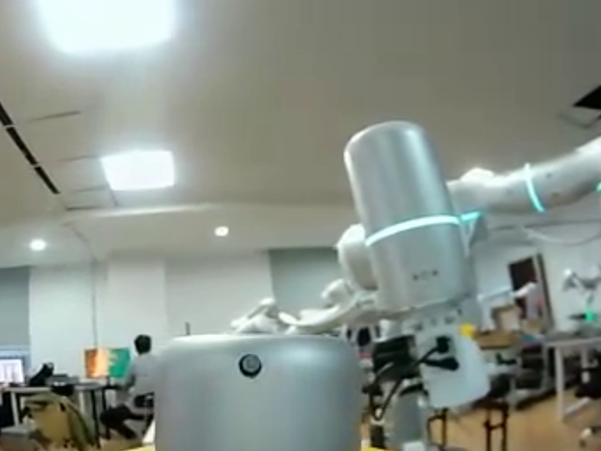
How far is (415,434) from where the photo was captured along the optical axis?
29.2 cm

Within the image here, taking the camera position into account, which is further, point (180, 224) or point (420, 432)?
point (180, 224)

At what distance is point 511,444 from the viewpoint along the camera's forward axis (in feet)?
7.325

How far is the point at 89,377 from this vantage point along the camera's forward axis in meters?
3.672

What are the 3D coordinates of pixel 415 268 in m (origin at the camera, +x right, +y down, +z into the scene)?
(0.104, 0.036, 0.325)

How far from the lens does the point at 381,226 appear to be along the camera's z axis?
350mm

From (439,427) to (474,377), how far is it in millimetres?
2983

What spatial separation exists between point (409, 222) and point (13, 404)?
513.6 cm

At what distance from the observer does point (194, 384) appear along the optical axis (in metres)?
0.069

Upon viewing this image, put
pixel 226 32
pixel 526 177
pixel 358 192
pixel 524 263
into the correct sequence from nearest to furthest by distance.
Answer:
pixel 358 192, pixel 526 177, pixel 226 32, pixel 524 263

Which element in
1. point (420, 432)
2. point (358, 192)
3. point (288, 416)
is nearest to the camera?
point (288, 416)

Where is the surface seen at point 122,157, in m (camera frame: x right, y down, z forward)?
(-1.407, -0.595, 2.746)

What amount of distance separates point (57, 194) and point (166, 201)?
44.81 inches

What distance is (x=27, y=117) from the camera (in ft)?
6.392

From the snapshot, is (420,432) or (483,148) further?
(483,148)

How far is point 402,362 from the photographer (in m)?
0.321

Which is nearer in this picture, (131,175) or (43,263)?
(131,175)

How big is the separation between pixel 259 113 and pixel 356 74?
29.54 inches

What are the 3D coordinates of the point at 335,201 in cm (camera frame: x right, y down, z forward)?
(40.5, -27.8, 429.2)

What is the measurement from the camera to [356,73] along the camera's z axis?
2.311 m

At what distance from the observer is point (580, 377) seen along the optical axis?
2260 mm

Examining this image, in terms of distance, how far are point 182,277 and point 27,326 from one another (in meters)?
2.300

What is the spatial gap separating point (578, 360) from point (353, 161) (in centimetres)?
402.1
